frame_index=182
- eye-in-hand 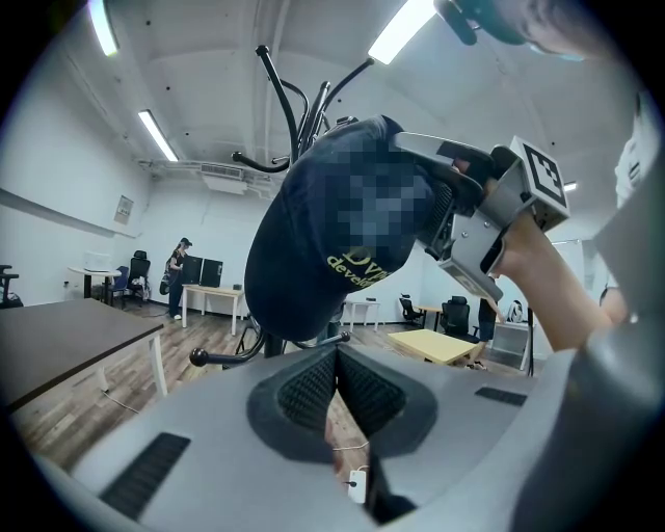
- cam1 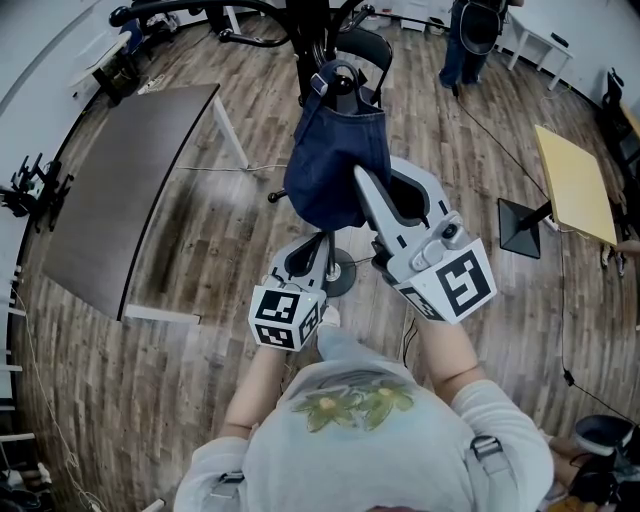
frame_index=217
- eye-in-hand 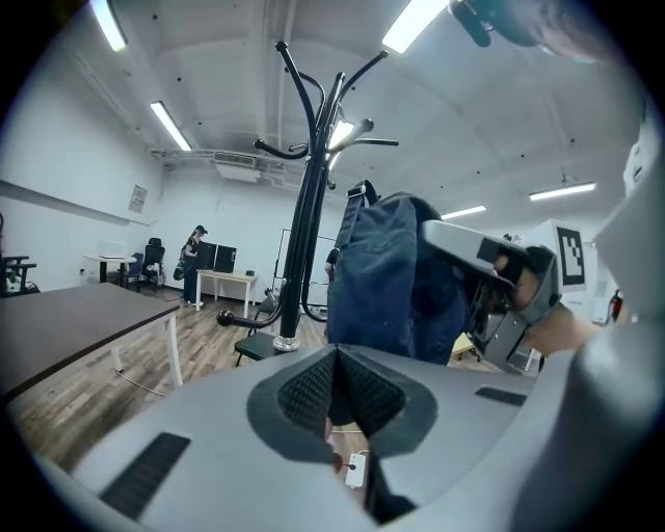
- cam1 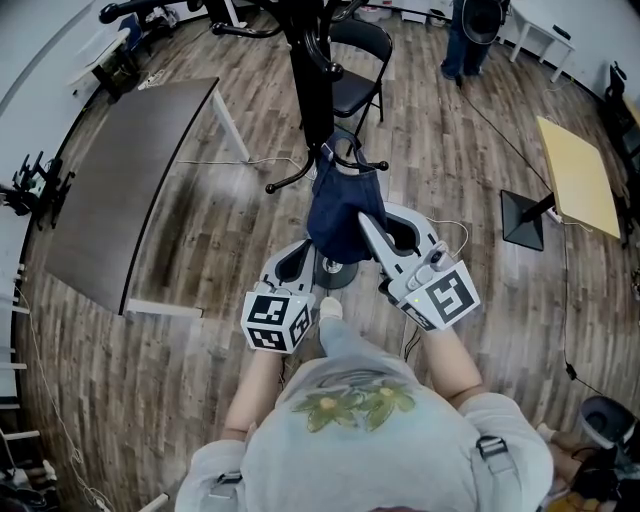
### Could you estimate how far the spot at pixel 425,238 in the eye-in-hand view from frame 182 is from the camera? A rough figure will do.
approx. 16 cm

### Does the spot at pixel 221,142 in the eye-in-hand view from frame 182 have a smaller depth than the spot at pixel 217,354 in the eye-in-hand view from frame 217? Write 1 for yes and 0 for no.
0

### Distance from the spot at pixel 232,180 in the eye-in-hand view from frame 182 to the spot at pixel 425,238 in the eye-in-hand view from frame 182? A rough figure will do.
approx. 360 cm

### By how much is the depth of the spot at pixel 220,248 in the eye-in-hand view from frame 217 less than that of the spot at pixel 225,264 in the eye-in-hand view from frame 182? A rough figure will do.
57 cm

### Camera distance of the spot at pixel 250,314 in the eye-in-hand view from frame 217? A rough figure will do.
approx. 273 cm

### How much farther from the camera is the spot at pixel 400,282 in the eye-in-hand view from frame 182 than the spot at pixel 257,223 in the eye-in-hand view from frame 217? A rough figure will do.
117 cm

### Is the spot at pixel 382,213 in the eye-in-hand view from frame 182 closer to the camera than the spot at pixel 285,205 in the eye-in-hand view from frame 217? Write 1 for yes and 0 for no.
1

